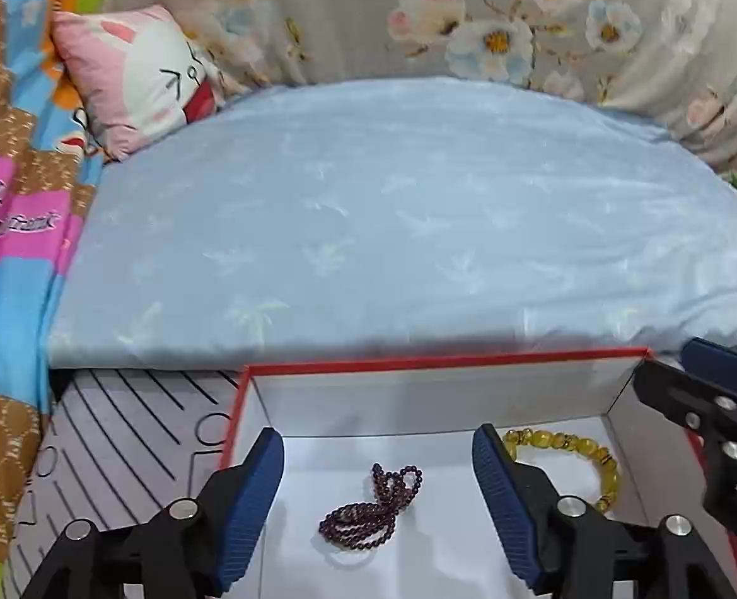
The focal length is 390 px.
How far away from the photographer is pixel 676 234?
0.369 metres

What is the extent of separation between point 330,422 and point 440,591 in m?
0.110

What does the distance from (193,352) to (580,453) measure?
0.256 m

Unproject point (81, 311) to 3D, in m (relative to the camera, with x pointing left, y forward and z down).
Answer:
(0.236, 0.255, 0.005)

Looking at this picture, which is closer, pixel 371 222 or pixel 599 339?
pixel 599 339

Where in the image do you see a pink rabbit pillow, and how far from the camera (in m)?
(135,71), 0.525 m

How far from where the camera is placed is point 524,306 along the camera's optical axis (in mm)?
255

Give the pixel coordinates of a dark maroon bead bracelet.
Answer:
[371, 507]

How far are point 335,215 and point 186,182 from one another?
0.738ft

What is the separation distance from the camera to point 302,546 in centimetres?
16.6

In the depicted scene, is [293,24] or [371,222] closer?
[371,222]

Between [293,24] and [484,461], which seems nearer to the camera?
[484,461]

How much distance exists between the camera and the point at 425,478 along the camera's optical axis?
197 mm

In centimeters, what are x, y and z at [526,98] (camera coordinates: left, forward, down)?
(-37.8, 79.8, -49.8)

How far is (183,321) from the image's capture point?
24.6cm

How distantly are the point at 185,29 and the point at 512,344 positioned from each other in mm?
981

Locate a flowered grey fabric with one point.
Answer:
[500,2]

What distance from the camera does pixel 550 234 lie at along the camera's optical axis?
0.337 meters

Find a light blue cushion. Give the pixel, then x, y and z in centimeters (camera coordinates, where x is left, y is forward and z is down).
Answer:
(425, 224), at (-5.1, 34.2, -6.8)

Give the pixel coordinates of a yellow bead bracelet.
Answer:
(576, 457)

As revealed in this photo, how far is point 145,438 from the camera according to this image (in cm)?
21.2

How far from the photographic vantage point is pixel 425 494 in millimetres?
189
